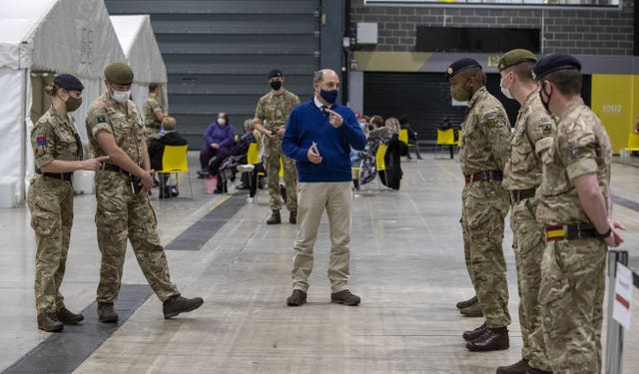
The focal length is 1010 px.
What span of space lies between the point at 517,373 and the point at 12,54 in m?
11.2

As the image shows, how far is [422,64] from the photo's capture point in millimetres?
34188

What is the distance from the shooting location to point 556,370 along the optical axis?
14.7ft

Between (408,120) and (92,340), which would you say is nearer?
(92,340)

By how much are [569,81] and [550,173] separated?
0.42 metres

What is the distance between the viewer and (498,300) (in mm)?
6465

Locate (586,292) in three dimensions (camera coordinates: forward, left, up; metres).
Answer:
(4.41, -1.16, -0.46)

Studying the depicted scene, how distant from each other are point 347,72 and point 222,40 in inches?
256

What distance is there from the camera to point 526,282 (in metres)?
5.41

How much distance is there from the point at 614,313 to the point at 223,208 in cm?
1131

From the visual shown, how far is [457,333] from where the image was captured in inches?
273

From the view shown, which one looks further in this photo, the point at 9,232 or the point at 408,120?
the point at 408,120

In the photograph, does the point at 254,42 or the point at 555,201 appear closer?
the point at 555,201

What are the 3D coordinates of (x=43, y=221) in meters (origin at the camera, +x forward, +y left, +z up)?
(6.84, 1.86, -0.24)

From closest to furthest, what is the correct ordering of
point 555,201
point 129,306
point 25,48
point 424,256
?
1. point 555,201
2. point 129,306
3. point 424,256
4. point 25,48

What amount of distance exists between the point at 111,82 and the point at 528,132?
9.92 feet

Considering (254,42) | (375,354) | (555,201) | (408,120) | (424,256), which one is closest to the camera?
(555,201)

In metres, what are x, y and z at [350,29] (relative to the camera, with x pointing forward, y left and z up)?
(33.84, -1.05, 5.27)

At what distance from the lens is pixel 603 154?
14.5ft

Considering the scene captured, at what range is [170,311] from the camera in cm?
727

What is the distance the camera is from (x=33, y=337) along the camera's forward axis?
22.0ft

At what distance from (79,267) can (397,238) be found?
4.04 metres

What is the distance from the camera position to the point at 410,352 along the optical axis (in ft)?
21.0
